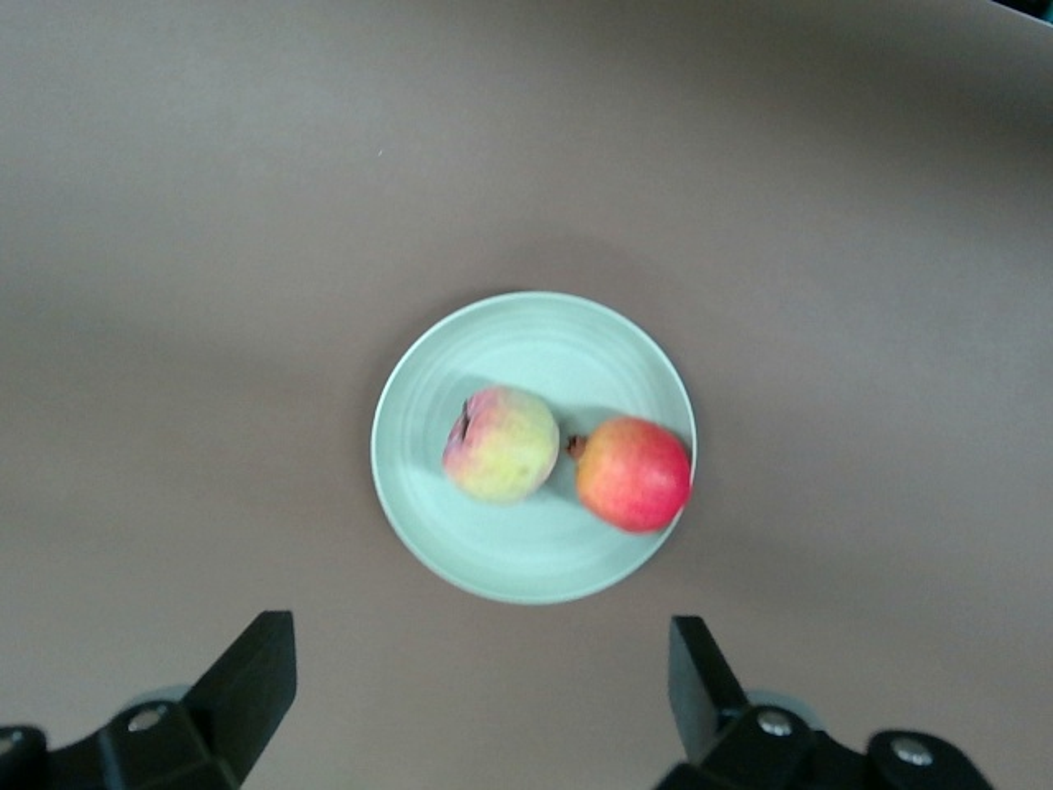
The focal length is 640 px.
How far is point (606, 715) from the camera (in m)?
0.514
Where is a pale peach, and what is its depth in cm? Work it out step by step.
Pixel: (502, 445)
Endpoints: (477, 499), (529, 394)
Span in the image = √((529 - 477)² + (499 - 394)²) = 117 px
Actual span ≈ 7.5 cm
Depth = focal length · actual span / span in the image = 640 · 7.5 / 117 = 41.0 cm
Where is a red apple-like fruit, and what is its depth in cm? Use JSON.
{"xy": [634, 471], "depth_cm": 41.0}
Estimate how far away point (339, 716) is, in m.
0.516
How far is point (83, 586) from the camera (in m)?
0.493
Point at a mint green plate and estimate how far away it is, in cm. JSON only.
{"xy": [527, 560], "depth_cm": 47.5}
